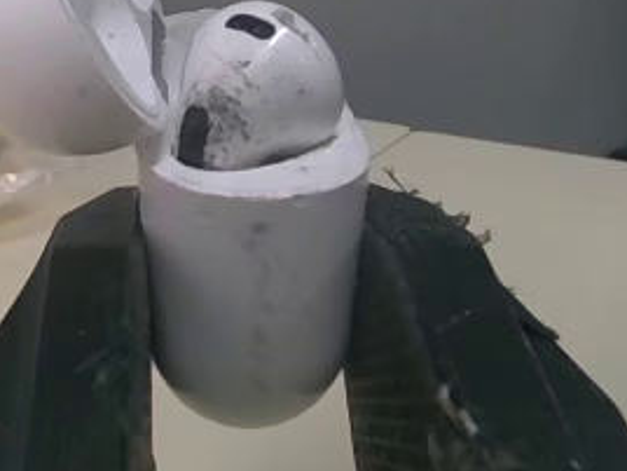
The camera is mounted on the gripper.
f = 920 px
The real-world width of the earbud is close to 1.4 cm.
